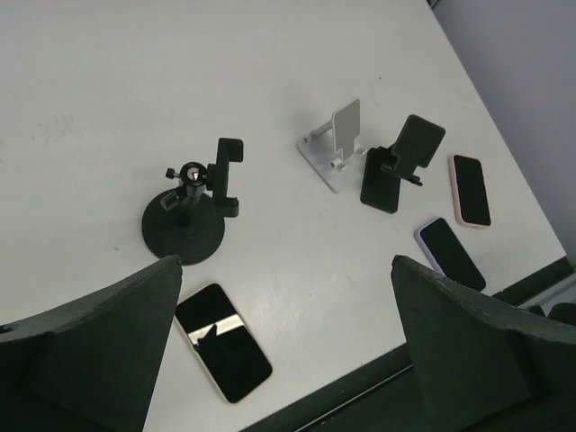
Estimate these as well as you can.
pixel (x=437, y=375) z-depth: 103 mm.
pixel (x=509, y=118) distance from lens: 803 mm.
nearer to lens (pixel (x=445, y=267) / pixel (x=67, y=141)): Pixel (x=67, y=141).
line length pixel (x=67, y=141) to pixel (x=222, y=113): 228 mm.
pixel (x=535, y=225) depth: 725 mm.
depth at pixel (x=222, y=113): 575 mm.
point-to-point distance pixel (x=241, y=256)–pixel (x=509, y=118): 705 mm.
